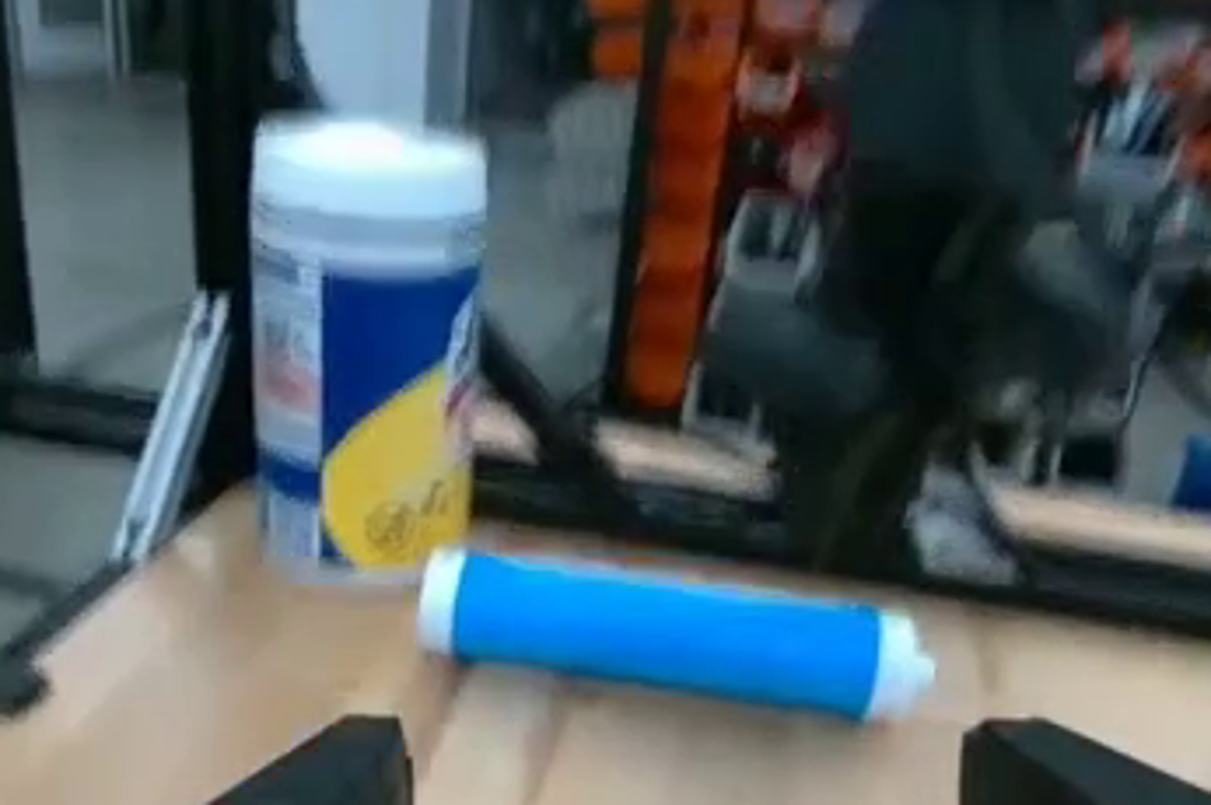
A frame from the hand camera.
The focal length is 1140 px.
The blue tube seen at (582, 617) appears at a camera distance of 49.1 cm.
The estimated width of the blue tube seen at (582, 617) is 4.6 cm.
